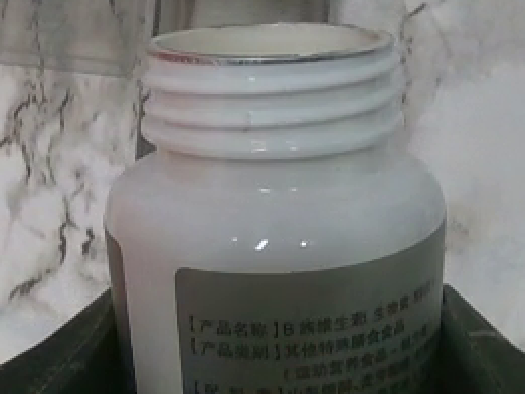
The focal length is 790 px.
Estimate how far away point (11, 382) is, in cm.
9.5
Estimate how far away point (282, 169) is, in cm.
9.8
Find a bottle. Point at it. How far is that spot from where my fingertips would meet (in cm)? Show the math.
Where the fingertips would meet: at (289, 299), depth ≈ 14.9 cm
Bottle: at (274, 236), depth ≈ 9.4 cm
Ahead = object depth − fingertip depth = 9.4 − 14.9 = -5.5 cm
Right of the fingertips ≈ 0.1 cm
Down from the fingertips ≈ -1.4 cm
Straight-line distance = √(ahead² + right² + down²) = √((-5.5)² + 0.1² + (-1.4)²) = 5.7 cm
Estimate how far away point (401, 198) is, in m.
0.103
